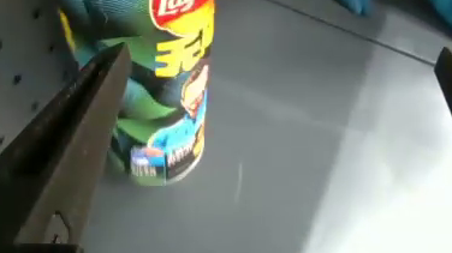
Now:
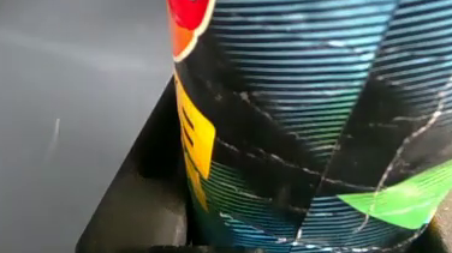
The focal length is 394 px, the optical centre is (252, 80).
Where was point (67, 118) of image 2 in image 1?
[258, 173]
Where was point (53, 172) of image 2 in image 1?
[253, 227]
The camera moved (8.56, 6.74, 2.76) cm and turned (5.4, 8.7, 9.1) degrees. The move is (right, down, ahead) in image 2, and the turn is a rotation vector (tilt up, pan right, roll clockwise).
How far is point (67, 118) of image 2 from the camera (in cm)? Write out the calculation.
Match in image 1: (258, 173)
Lens distortion: small
Without the rotation = (258, 173) rotated by (-5.4, -8.7, -9.1) degrees = (216, 216)
Shift in x = 216 - 67 = 149 px
Pixels from centre = 216 - 252 = -36 px
Depth = (focal length * move right - pixels from centre * move ahead) / shift = (394 * 8.56 - (-36) * 2.76) / 149 = (3372.64 - (-99.36)) / 149 = 3472 / 149 = 23.3 cm
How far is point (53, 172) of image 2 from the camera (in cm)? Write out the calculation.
Match in image 1: (253, 227)
Lens distortion: small
Without the rotation = (253, 227) rotated by (-5.4, -8.7, -9.1) degrees = (219, 275)
Shift in x = 219 - 53 = 166 px
Pixels from centre = 219 - 252 = -33 px
Depth = (focal length * move right - pixels from centre * move ahead) / shift = (394 * 8.56 - (-33) * 2.76) / 166 = (3372.64 - (-91.08)) / 166 = 3463.72 / 166 = 20.9 cm
